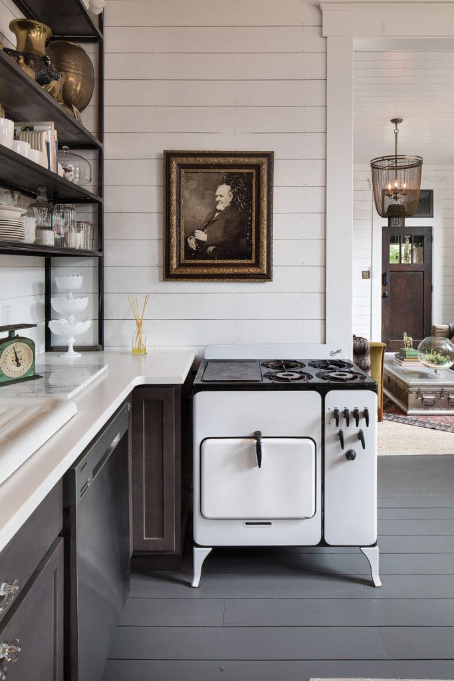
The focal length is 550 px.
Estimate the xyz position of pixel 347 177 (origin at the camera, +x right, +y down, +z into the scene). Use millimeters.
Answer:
(629, -853, 2857)

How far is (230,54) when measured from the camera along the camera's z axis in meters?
2.85

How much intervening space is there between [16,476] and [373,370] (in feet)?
14.1

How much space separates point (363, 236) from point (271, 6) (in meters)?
5.01

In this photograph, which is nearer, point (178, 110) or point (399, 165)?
point (178, 110)

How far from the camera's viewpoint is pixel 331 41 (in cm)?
282

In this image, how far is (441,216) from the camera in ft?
25.2

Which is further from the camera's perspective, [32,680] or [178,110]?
[178,110]

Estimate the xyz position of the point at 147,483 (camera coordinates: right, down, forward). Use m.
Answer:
(-0.33, 0.60, 2.28)

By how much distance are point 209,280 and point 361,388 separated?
1.07m

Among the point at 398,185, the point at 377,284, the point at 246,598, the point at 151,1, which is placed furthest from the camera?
the point at 377,284

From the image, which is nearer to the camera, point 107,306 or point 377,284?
point 107,306

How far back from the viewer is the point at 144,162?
2.88 m

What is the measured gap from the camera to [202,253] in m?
2.90

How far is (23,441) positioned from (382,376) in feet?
14.0

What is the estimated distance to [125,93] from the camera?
9.39 ft

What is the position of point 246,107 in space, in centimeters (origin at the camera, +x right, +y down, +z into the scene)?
(10, -122, 286)

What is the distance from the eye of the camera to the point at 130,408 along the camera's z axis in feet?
7.34

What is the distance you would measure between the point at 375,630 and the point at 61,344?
2.00 m

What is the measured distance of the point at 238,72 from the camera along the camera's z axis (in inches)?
112

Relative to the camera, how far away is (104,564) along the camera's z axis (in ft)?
5.39

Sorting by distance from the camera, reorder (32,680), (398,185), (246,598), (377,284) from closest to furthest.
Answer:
(32,680) < (246,598) < (398,185) < (377,284)

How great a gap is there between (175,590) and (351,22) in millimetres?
2840
